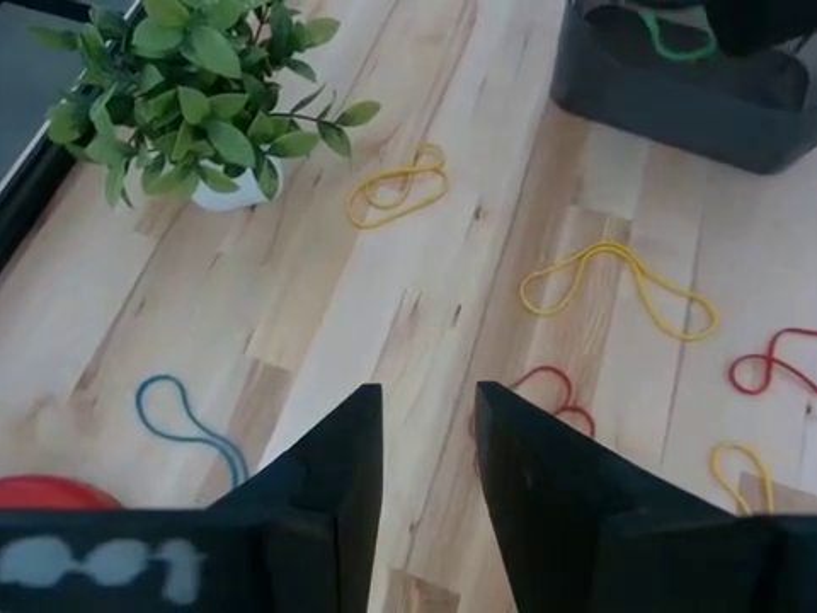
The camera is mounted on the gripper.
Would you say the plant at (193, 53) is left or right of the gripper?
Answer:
For alignment with the plant at (193, 53), the direction of travel is left.
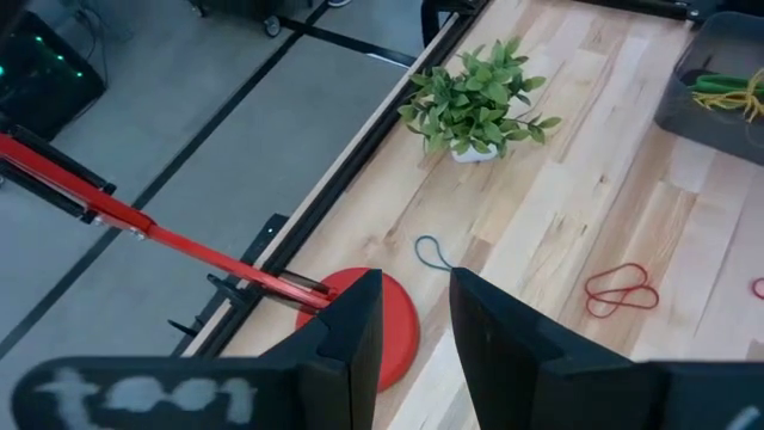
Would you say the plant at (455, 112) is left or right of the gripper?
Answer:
For alignment with the plant at (455, 112), the direction of travel is right.
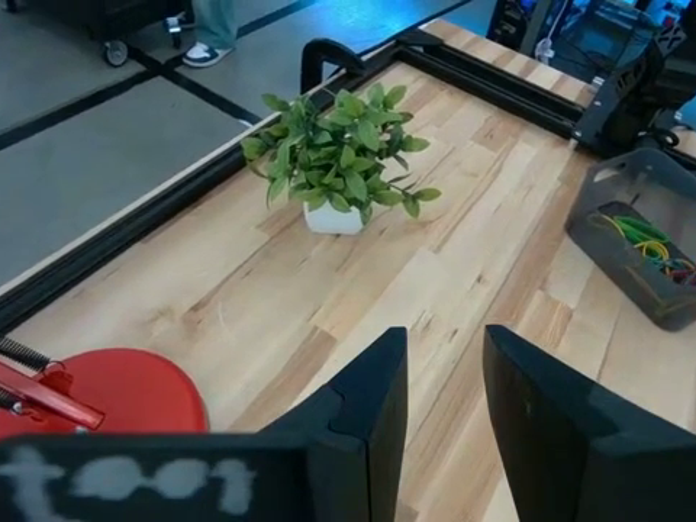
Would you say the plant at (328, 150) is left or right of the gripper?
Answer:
For alignment with the plant at (328, 150), the direction of travel is left.
